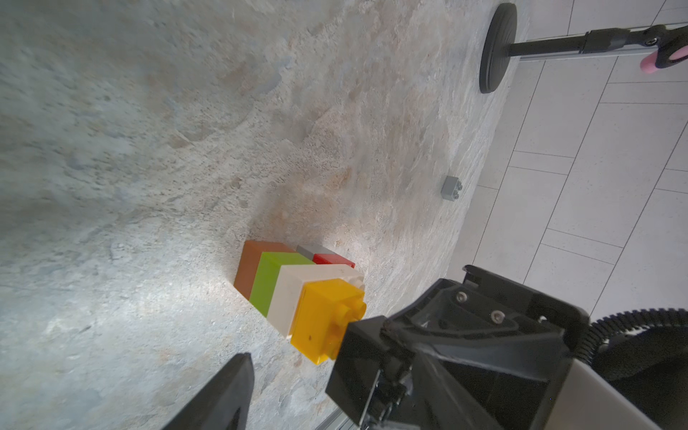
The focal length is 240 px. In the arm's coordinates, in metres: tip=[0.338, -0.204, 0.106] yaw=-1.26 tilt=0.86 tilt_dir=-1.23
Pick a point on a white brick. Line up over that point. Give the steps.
White brick: at (294, 290)
Where the gripper would land: (224, 270)
Error right in the picture ≈ 0.011 m
Error up in the picture ≈ 0.006 m, ignoring height (the point only appears below the landing spot because of the viewpoint)
Picture right, in the arm's axes = (cos(yaw), sin(yaw)) = (cos(-1.26), sin(-1.26)) = (0.306, -0.952)
Picture up, in the arm's axes = (-sin(yaw), cos(yaw)) = (0.952, 0.306)
Move = error right × picture right + error up × picture up = 0.011 × (0.306, -0.952) + 0.006 × (0.952, 0.306) = (0.009, -0.009) m
Goal = tip + move = (0.338, -0.204) + (0.009, -0.009) = (0.347, -0.213) m
Distance to move = √(0.009² + (-0.009)²) = 0.013 m
Lined up already (within 0.02 m)? 0.013 < 0.02, so yes
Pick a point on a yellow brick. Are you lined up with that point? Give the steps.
Yellow brick: at (324, 317)
Where the gripper would land: (224, 270)
Error right in the picture ≈ 0.011 m
Error up in the picture ≈ 0.003 m
Picture right, in the arm's axes = (cos(yaw), sin(yaw)) = (cos(-1.26), sin(-1.26)) = (0.306, -0.952)
Picture up, in the arm's axes = (-sin(yaw), cos(yaw)) = (0.952, 0.306)
Move = error right × picture right + error up × picture up = 0.011 × (0.306, -0.952) + 0.003 × (0.952, 0.306) = (0.006, -0.010) m
Goal = tip + move = (0.338, -0.204) + (0.006, -0.010) = (0.344, -0.214) m
Distance to move = √(0.006² + (-0.010)²) = 0.012 m
Lined up (within 0.02 m)? 0.012 < 0.02, so yes
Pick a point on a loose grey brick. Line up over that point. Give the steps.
Loose grey brick: at (451, 188)
Where the gripper would land: (224, 270)
Error right in the picture ≈ 0.379 m
Error up in the picture ≈ -0.037 m, ignoring height (the point only appears above the landing spot because of the viewpoint)
Picture right, in the arm's axes = (cos(yaw), sin(yaw)) = (cos(-1.26), sin(-1.26)) = (0.306, -0.952)
Picture up, in the arm's axes = (-sin(yaw), cos(yaw)) = (0.952, 0.306)
Move = error right × picture right + error up × picture up = 0.379 × (0.306, -0.952) + (-0.037) × (0.952, 0.306) = (0.081, -0.372) m
Goal = tip + move = (0.338, -0.204) + (0.081, -0.372) = (0.419, -0.576) m
Distance to move = √(0.081² + (-0.372)²) = 0.381 m
Lined up already (within 0.02 m)? 0.381 ≥ 0.02, so no
